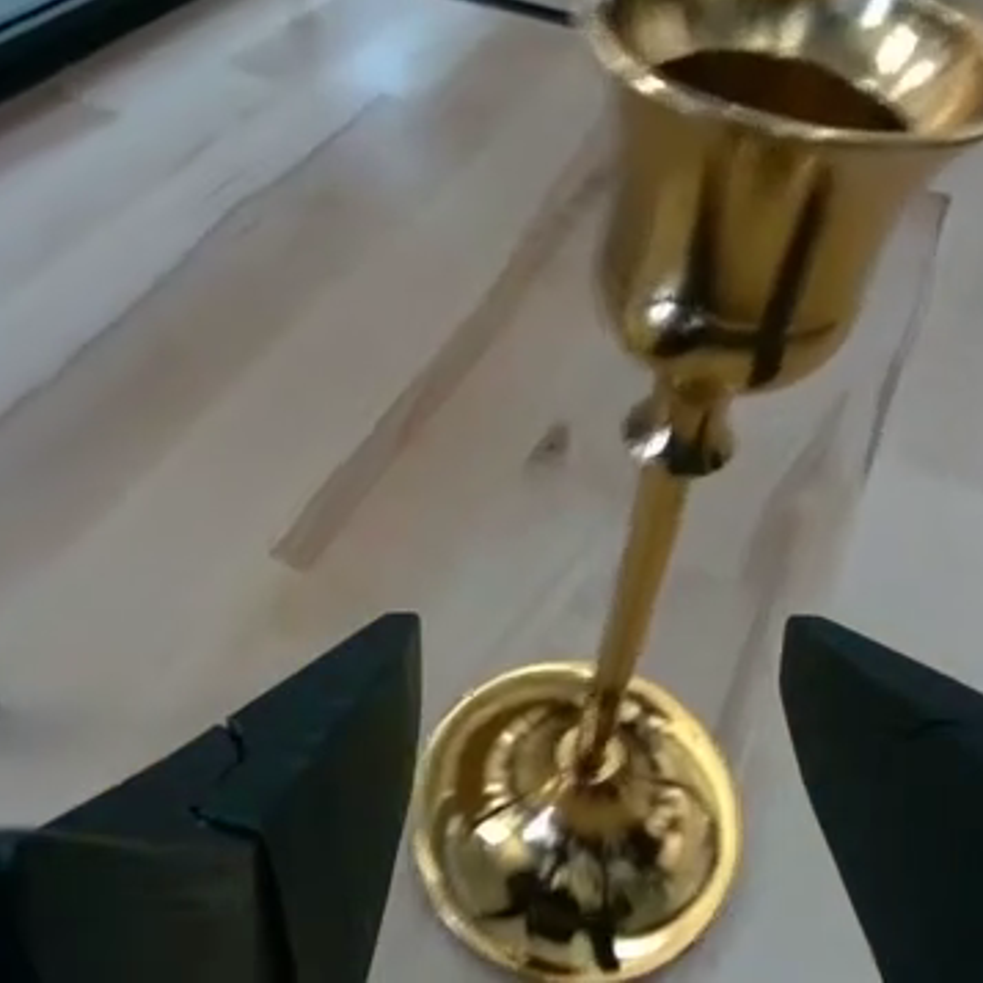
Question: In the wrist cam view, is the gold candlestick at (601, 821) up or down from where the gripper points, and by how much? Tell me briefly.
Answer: 6.4 centimetres down in the tool frame.

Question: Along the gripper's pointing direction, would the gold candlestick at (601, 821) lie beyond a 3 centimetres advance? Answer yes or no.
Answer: Yes

